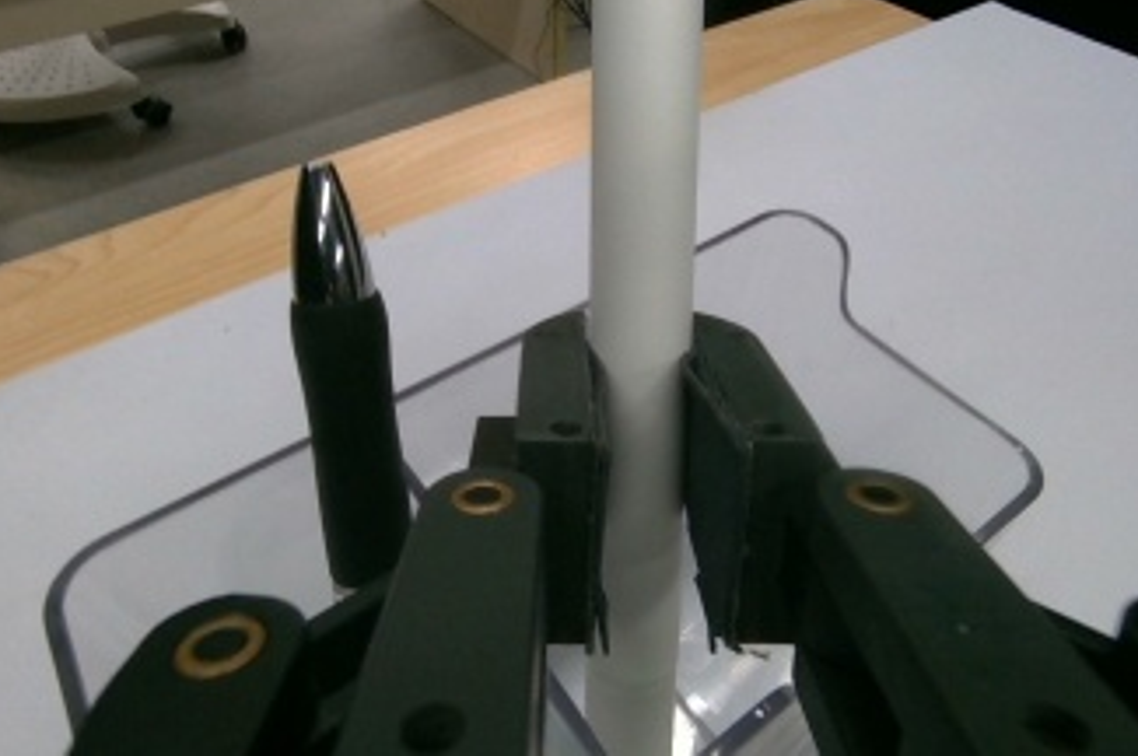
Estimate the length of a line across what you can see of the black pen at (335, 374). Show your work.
True size ≈ 1.1 cm
Opposite edges: (301, 379), (391, 368)
Size in pixels = √((391 - 301)² + (379 - 368)²) = 91 px
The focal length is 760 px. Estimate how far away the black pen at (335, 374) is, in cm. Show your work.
Distance from the camera = focal length × true size / size in pixels = 760 × 1.1 / 91 = 9.2 cm
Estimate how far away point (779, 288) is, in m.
0.144
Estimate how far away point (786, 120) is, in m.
0.360
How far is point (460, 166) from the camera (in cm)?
36.7
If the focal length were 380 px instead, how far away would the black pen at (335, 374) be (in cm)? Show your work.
Distance from the camera = focal length × true size / size in pixels = 380 × 1.1 / 91 = 4.6 cm
